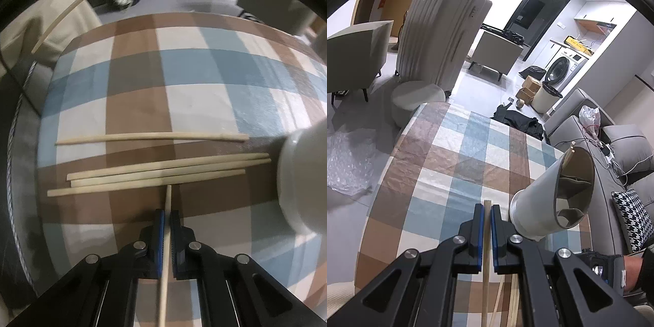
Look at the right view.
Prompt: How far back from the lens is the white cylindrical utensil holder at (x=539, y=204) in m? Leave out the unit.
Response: 0.226

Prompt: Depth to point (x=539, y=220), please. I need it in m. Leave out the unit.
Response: 0.230

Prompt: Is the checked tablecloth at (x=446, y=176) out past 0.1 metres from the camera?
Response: Yes.

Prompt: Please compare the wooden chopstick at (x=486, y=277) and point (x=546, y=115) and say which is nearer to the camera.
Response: wooden chopstick at (x=486, y=277)

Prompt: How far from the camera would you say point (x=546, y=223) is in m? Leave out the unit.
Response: 0.221

